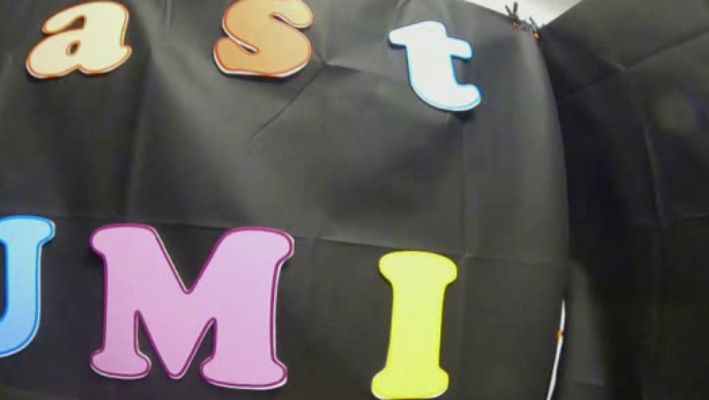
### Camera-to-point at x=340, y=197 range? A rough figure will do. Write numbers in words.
Seven hundred ninety-nine millimetres.

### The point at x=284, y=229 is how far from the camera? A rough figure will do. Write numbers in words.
Seven hundred fifty-five millimetres.

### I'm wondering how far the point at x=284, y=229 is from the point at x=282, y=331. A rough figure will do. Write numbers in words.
Two hundred five millimetres.

